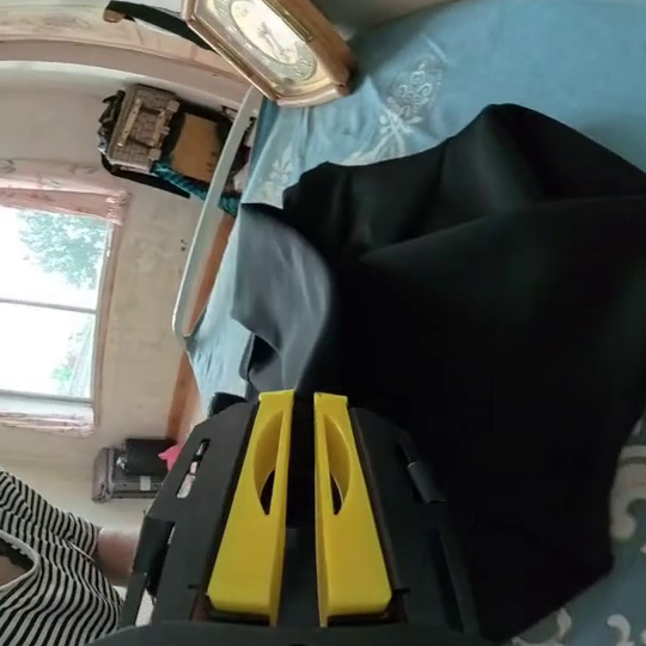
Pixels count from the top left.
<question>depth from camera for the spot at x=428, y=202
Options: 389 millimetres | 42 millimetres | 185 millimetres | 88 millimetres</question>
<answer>389 millimetres</answer>
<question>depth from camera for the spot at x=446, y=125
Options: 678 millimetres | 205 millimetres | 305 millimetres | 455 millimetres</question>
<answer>455 millimetres</answer>
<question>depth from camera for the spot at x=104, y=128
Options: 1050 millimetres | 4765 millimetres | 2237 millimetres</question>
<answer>2237 millimetres</answer>
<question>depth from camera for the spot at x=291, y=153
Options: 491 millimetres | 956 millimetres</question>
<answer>956 millimetres</answer>
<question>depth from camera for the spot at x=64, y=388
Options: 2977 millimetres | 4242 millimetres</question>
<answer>4242 millimetres</answer>
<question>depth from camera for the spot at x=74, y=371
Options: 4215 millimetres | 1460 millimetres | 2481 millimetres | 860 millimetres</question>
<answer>4215 millimetres</answer>
